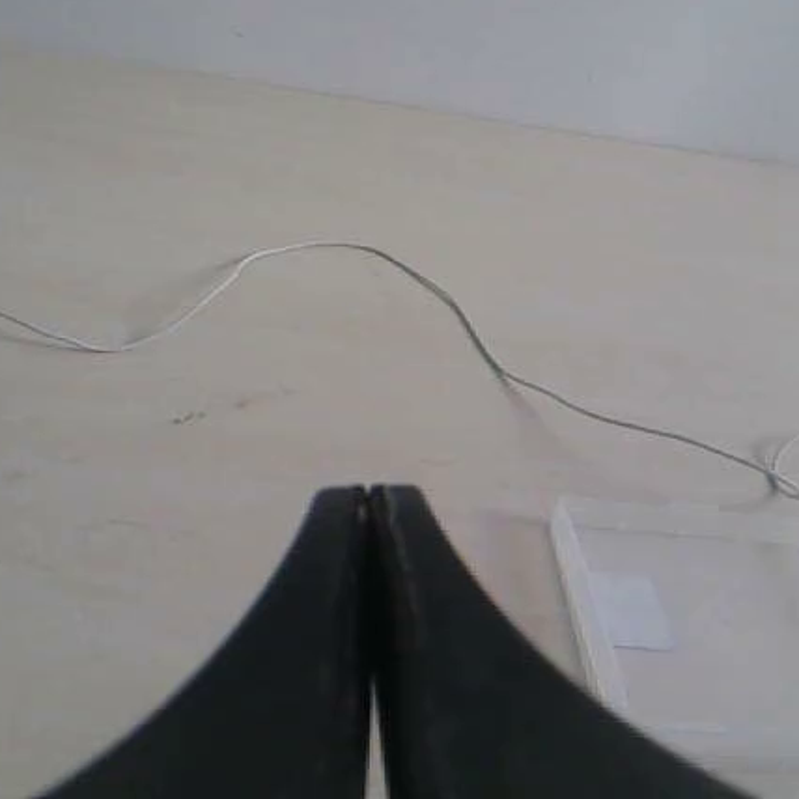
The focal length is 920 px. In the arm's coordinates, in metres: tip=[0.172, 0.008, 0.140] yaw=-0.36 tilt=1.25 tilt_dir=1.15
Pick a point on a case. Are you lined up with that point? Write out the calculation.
Case: pixel (734, 622)
Going straight down, the gripper lands: below the picture
Gap right in the picture ≈ 0.178 m
Gap up in the picture ≈ 0.121 m
Picture right, in the arm's axes = (cos(yaw), sin(yaw)) = (cos(-0.36), sin(-0.36)) = (0.936, -0.352)
Picture up, in the arm's axes = (-sin(yaw), cos(yaw)) = (0.352, 0.936)
Move = gap right × picture right + gap up × picture up = 0.178 × (0.936, -0.352) + 0.121 × (0.352, 0.936) = (0.209, 0.051) m
New position = tip + move = (0.172, 0.008) + (0.209, 0.051) = (0.381, 0.059) m
Distance to move = √(0.209² + 0.051²) = 0.215 m
Lined up (within 0.02 m)? 0.215 ≥ 0.02, so no
